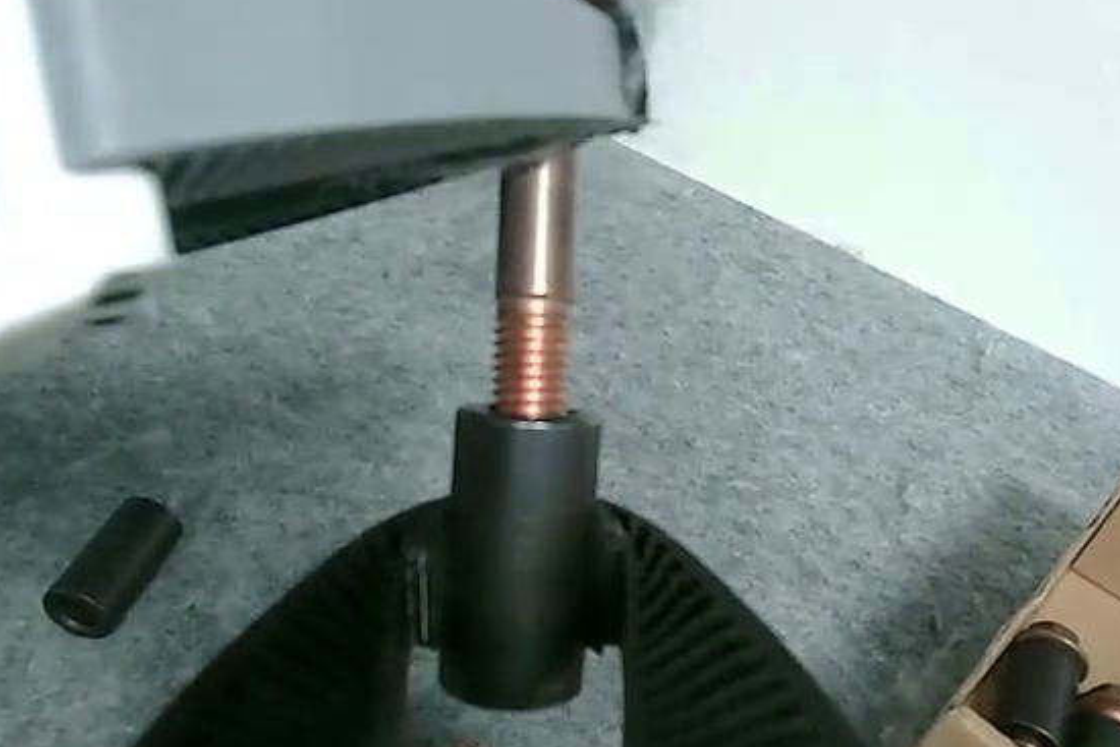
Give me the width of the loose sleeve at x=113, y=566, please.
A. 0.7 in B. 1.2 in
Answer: A
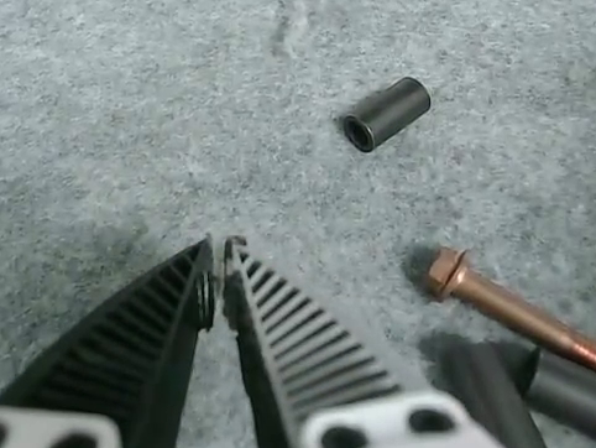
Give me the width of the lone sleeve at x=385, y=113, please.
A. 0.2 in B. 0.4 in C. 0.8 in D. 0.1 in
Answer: C
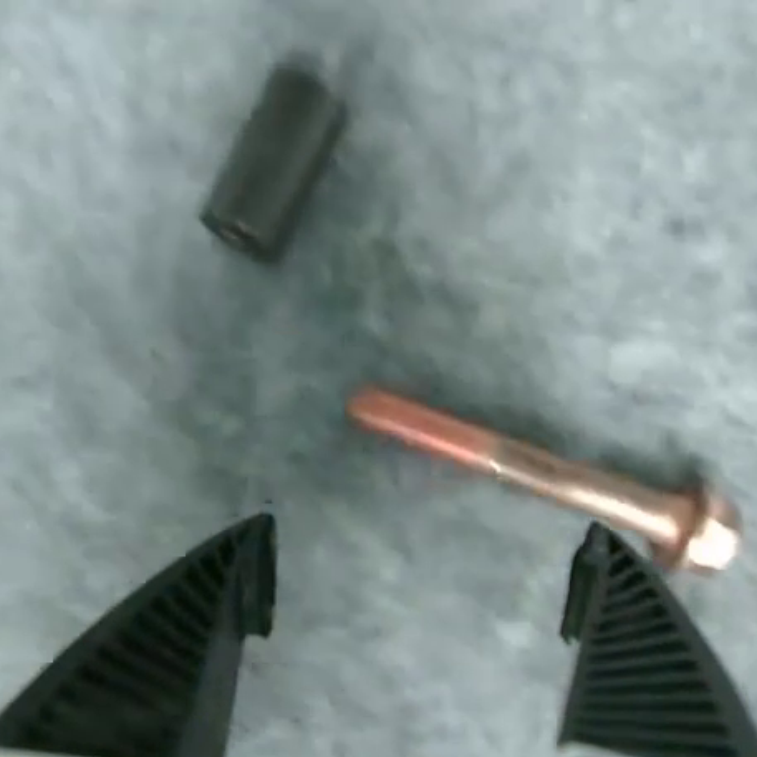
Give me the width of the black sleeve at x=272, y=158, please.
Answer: 0.7 in
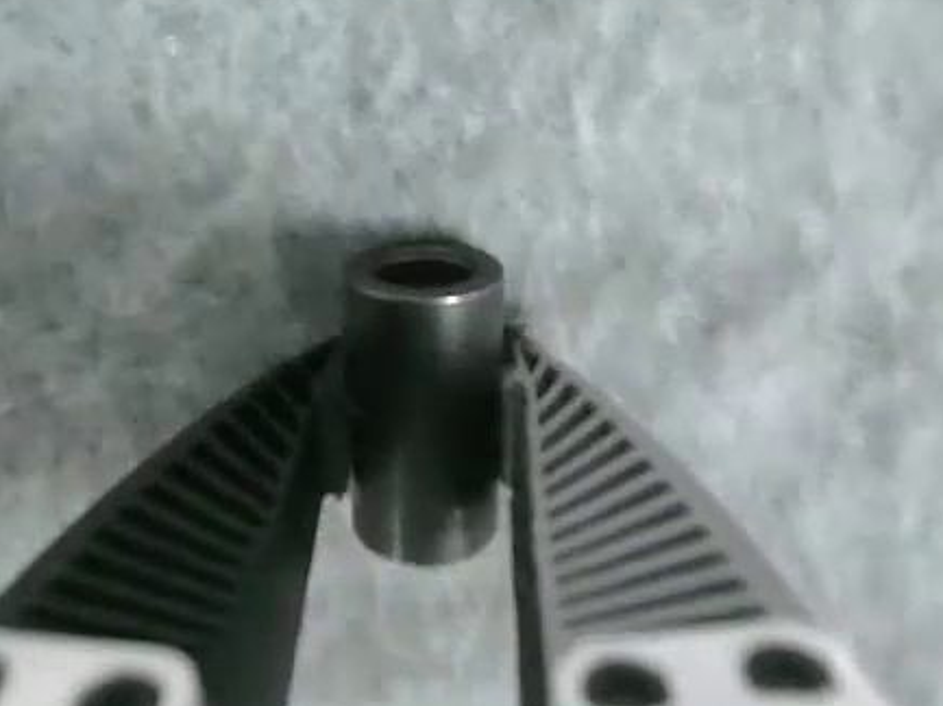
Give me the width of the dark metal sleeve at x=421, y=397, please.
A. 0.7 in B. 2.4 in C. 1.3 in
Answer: A
